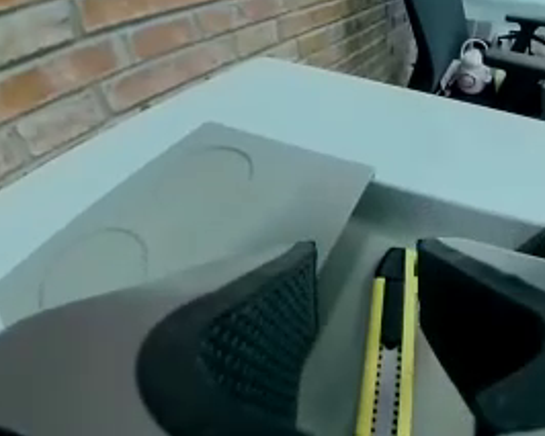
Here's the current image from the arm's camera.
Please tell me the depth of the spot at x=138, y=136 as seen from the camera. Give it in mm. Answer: 403mm.
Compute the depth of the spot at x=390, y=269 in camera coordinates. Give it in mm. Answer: 202mm.
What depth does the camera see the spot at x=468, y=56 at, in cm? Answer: 78.6cm.
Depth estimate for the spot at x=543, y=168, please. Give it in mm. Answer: 238mm.
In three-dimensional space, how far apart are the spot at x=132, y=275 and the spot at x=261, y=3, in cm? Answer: 49.9cm.
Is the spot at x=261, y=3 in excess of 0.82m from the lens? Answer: No.
